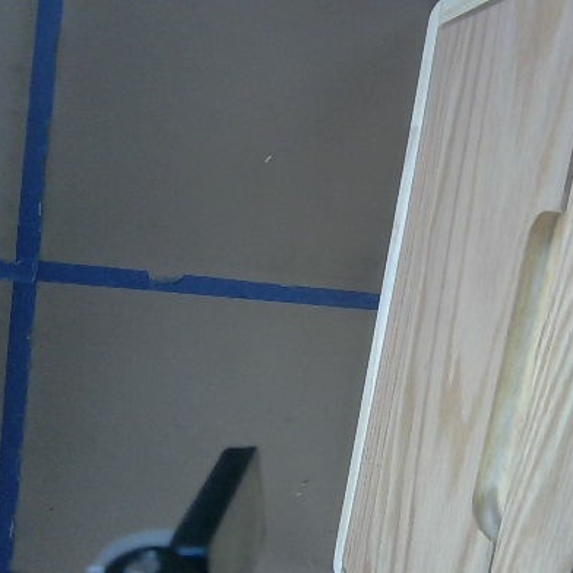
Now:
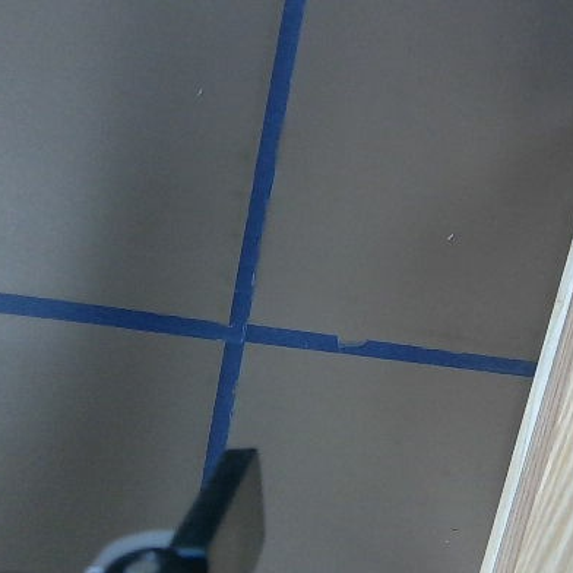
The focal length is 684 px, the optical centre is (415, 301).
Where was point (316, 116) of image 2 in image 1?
[98, 25]
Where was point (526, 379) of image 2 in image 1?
[369, 312]
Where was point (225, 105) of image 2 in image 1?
out of view
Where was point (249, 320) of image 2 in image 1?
[39, 256]
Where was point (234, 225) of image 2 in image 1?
[11, 149]
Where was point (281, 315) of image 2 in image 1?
[78, 249]
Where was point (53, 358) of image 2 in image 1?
out of view
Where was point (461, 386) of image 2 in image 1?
[296, 323]
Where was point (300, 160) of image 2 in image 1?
[83, 74]
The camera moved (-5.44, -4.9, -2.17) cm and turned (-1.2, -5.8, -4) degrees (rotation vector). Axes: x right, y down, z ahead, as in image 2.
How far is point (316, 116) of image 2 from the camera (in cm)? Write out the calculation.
Same point in image 1: (98, 25)
Lens distortion: small
Without the rotation = (98, 25) rotated by (1.2, 5.8, 4) degrees = (196, 1)
Shift in x = 196 - 316 = -120 px
Pixels from centre = 196 - 415 = -219 px
Depth = (focal length × move right - pixels from centre × move ahead) / shift = (684 × (-5.44) - (-219) × (-2.17)) / (-120) = (-3720.96 - 475.23) / (-120) = -4196.19 / (-120) = 35.0 cm
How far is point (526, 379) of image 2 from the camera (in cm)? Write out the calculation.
Same point in image 1: (369, 312)
Lens distortion: small
Without the rotation = (369, 312) rotated by (1.2, 5.8, 4) degrees = (438, 297)
Shift in x = 438 - 526 = -88 px
Pixels from centre = 438 - 415 = 23 px
Depth = (focal length × move right - pixels from centre × move ahead) / shift = (684 × (-5.44) - 23 × (-2.17)) / (-88) = (-3720.96 - (-49.91)) / (-88) = -3671.05 / (-88) = 41.7 cm
